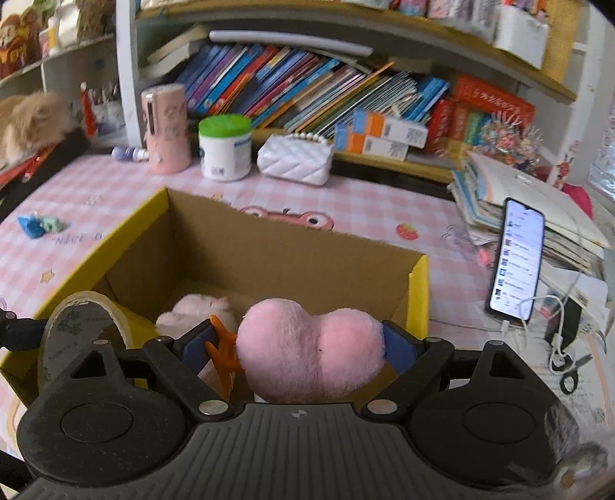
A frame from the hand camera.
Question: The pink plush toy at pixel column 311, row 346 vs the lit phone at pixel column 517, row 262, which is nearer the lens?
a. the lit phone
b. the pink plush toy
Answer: b.

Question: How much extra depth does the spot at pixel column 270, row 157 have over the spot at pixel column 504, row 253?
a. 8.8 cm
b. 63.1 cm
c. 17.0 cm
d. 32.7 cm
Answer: c.

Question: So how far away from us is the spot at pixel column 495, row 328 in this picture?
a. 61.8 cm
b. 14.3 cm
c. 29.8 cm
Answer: c.

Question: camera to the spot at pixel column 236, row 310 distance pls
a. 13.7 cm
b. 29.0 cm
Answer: b.

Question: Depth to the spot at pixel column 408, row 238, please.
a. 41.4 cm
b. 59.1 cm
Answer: a.

